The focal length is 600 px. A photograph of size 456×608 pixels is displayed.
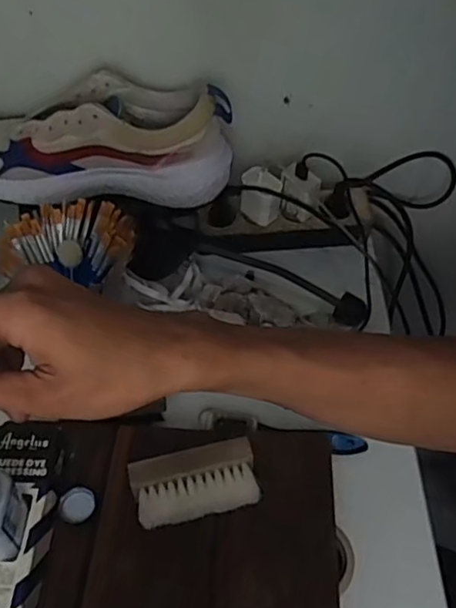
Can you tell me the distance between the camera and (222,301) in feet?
2.049

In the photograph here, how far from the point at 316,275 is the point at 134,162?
0.791ft

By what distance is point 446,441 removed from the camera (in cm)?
40.4

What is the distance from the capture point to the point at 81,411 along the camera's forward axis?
1.018 ft

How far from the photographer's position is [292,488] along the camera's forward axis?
477mm

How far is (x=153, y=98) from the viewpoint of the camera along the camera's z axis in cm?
63.1

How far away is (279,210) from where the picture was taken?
668 millimetres

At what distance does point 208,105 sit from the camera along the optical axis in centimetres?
59.4

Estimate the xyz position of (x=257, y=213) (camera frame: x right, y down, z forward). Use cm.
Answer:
(3.3, -10.1, 67.7)

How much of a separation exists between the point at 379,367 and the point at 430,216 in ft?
1.493

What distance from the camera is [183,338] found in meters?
0.328

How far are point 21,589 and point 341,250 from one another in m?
0.482

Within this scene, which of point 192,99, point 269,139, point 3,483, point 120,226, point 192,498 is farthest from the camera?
point 269,139

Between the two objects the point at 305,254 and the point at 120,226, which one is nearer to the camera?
the point at 120,226

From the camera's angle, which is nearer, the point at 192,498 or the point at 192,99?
the point at 192,498

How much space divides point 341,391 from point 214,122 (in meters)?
0.351

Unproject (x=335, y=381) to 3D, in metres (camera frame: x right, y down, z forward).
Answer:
(0.065, 0.047, 0.362)

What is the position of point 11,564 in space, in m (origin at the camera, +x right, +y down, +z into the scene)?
(-0.147, 0.178, 0.396)

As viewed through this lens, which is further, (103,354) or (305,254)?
(305,254)

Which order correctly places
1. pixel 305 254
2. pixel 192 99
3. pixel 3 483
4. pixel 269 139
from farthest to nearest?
pixel 269 139
pixel 305 254
pixel 192 99
pixel 3 483

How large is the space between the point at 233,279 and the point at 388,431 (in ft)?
0.991

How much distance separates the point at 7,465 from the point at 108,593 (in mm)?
121

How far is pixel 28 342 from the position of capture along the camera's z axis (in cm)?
29.0
